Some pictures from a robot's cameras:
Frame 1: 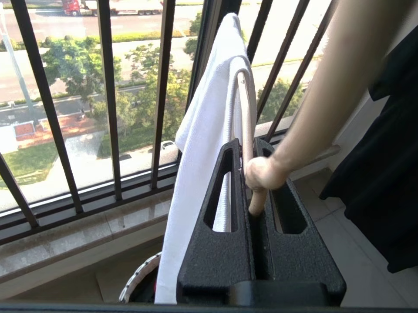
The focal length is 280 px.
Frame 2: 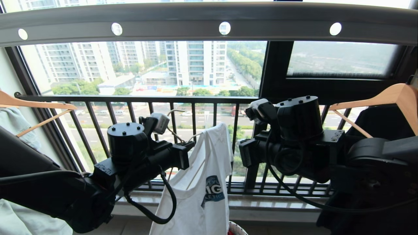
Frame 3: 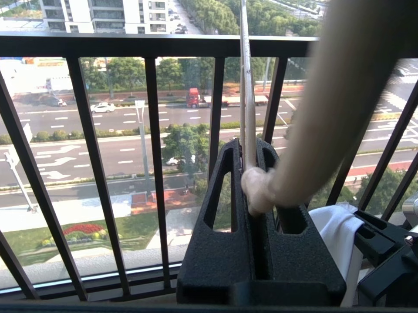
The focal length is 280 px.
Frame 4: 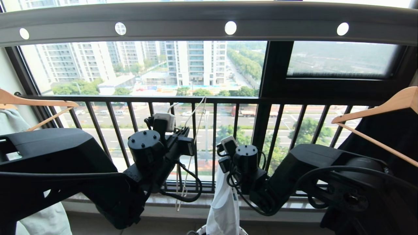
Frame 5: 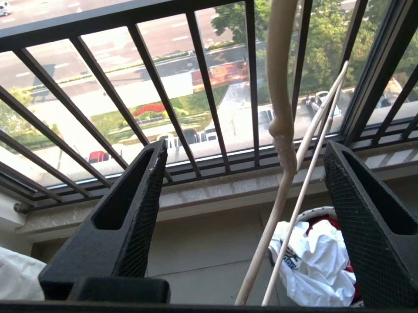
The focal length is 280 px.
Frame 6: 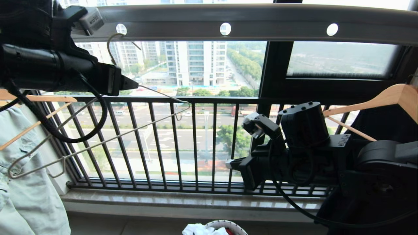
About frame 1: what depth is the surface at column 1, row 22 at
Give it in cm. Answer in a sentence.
Relative to the camera, the surface at column 1, row 22 sits at a depth of 43.4 centimeters.
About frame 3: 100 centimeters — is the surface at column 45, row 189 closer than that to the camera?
Yes.
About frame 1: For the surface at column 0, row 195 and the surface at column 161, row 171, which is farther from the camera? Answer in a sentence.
Of the surface at column 0, row 195 and the surface at column 161, row 171, the camera is farther from the surface at column 161, row 171.
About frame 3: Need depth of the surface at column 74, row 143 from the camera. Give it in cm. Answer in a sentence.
The z-distance from the camera to the surface at column 74, row 143 is 53.3 centimeters.
